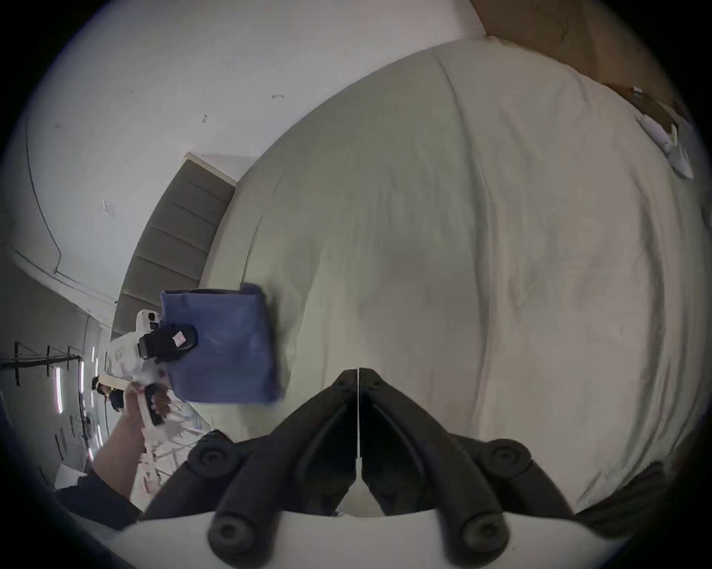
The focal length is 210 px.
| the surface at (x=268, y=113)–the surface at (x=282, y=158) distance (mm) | 393 |
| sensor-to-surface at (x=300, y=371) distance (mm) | 253 |
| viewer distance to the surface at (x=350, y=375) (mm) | 101 |
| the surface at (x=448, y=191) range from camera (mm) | 212 |
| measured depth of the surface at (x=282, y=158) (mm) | 621 |
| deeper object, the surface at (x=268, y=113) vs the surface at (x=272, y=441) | surface at (x=268, y=113) |
